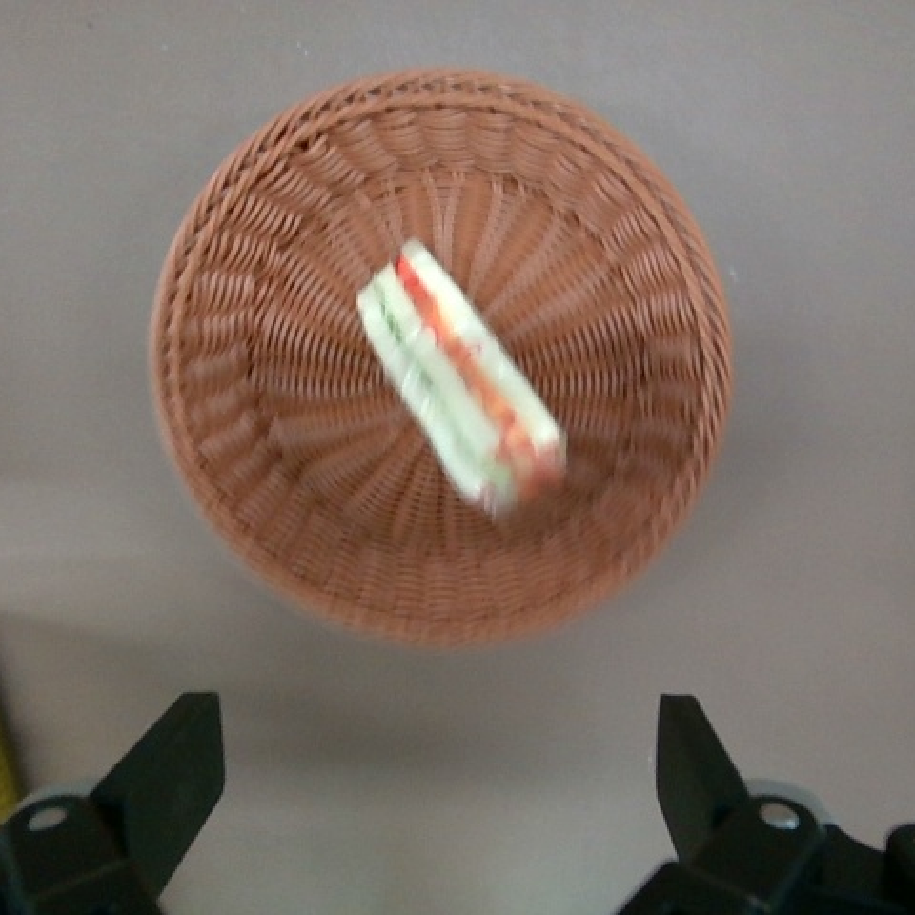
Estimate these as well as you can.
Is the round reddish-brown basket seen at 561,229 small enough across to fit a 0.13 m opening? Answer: no
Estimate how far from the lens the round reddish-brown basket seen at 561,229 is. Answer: about 39.3 cm
